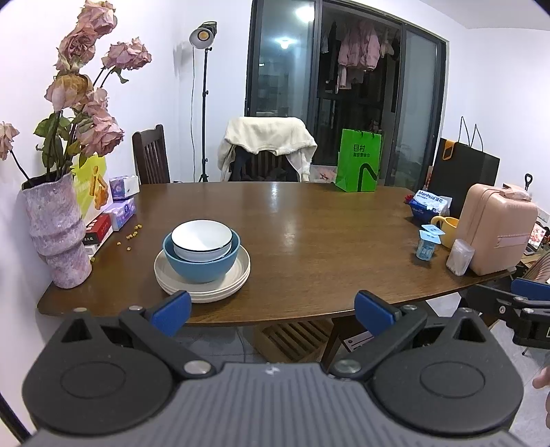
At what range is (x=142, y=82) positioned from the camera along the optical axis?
3.309 feet

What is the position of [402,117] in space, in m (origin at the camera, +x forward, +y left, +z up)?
(2.481, -1.480, 1.278)

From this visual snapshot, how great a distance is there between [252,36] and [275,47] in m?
0.261

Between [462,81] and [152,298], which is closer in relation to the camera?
[152,298]

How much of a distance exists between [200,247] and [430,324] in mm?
416

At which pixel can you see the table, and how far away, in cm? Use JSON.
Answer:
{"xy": [309, 234], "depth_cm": 72.6}

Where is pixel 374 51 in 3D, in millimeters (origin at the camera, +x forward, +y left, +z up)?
(2408, -1237, 2175)

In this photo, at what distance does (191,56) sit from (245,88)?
1.887 feet

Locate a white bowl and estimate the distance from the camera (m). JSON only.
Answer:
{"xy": [202, 240], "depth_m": 0.470}

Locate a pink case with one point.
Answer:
[495, 230]

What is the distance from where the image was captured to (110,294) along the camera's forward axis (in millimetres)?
436

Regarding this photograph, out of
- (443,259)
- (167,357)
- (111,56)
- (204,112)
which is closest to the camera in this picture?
(167,357)

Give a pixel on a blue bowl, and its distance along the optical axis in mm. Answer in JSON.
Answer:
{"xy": [199, 265], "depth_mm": 420}

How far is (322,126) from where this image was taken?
3984 mm

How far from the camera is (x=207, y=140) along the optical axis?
6.688ft

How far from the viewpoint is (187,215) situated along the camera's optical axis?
78.6 cm

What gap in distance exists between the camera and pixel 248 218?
2.585 feet

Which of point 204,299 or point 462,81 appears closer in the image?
point 204,299

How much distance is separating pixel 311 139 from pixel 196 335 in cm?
149.5

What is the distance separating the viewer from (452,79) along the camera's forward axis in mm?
2136

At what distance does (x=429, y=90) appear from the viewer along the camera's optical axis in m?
2.319
